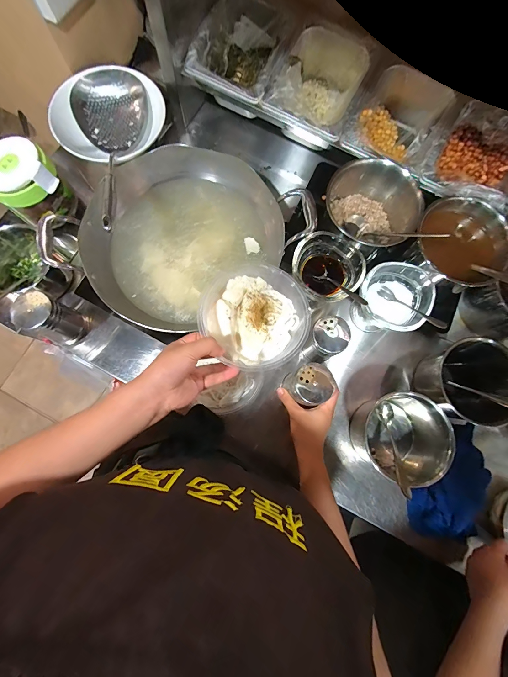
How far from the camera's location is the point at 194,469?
302mm

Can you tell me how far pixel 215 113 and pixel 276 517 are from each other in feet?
2.671

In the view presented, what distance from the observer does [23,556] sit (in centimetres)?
17.8

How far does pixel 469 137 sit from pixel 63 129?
0.779 m

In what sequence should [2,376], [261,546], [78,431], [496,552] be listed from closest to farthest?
[261,546] < [78,431] < [496,552] < [2,376]

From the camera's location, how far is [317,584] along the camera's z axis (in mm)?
211

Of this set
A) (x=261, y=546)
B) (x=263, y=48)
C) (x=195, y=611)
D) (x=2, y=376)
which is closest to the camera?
(x=195, y=611)

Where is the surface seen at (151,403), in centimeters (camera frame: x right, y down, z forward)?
(-10.6, 6.7, 31.3)

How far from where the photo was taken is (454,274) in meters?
0.532

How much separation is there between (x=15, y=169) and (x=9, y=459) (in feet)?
1.586

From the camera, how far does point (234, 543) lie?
21.0 cm

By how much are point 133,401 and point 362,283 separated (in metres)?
0.378

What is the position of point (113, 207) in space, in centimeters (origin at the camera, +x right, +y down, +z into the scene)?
(-22.5, -21.0, 48.3)

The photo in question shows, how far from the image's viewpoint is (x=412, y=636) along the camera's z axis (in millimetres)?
460

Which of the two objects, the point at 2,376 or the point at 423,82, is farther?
the point at 2,376

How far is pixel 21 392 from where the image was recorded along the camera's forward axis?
4.122 ft

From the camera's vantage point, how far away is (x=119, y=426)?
310 mm

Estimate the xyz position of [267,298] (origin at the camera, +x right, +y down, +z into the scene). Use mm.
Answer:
(19, -55, 418)

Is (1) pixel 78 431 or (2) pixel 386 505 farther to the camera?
(2) pixel 386 505

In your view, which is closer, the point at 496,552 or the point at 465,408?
the point at 496,552

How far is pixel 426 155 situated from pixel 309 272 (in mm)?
288

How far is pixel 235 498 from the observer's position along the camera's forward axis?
261 millimetres

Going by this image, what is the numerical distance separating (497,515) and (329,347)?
0.403 metres
